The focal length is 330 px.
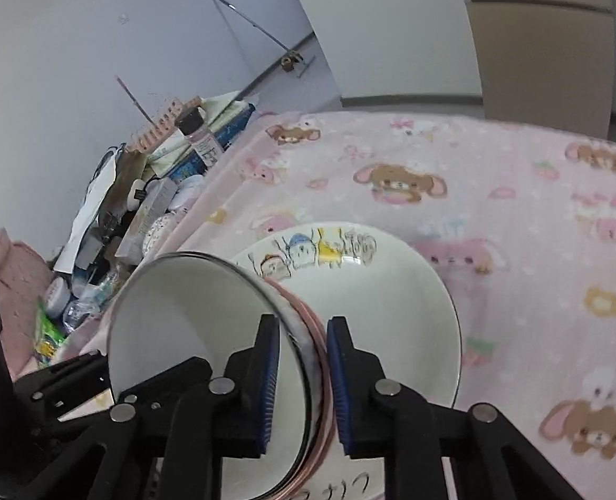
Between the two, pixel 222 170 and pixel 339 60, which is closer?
pixel 222 170

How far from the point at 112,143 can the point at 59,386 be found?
7.762 ft

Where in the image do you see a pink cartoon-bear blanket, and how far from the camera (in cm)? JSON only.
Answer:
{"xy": [562, 258], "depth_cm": 19.7}

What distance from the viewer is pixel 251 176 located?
1.317ft

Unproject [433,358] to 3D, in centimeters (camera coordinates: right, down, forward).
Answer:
(7.1, 6.1, 16.5)

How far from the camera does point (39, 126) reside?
147.1cm

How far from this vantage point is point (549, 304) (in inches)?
7.24

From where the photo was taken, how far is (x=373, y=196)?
1.038ft

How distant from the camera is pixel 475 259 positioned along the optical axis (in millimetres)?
233

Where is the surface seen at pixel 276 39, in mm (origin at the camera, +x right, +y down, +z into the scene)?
(-312, -2161, 2815)

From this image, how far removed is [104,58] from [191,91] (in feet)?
2.728

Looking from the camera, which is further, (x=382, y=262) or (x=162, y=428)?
(x=382, y=262)

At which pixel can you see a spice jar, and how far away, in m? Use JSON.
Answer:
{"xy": [196, 129], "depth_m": 0.421}

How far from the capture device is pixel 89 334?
33.3 centimetres

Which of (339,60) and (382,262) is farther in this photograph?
(339,60)

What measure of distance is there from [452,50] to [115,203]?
1645mm

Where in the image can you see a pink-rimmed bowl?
(318, 343)

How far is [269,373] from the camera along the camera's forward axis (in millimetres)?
90

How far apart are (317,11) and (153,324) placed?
1879 millimetres

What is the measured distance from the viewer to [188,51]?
7.193 ft
